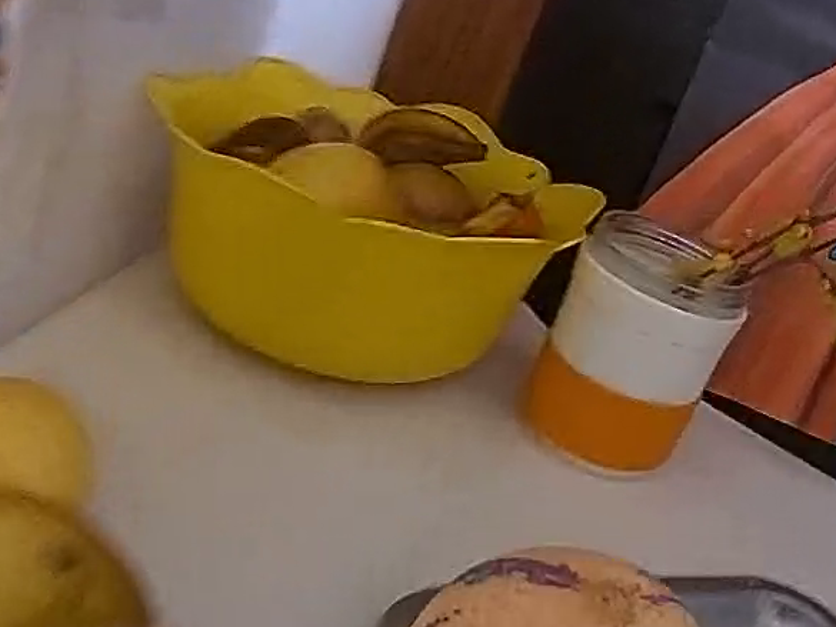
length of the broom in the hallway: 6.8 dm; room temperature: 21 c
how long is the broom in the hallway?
6.8 dm

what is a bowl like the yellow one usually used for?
holding food or other items

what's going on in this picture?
a wavy-rimmed yellow bowl of fruit or veg sits on a pale surface next to an orange-and-white glass jar holding some twigs, with more rounded produce-like things in the foreground.

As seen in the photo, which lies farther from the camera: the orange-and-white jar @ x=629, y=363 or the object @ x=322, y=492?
The orange-and-white jar.

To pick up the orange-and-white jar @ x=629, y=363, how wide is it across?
About 7.3 cm.

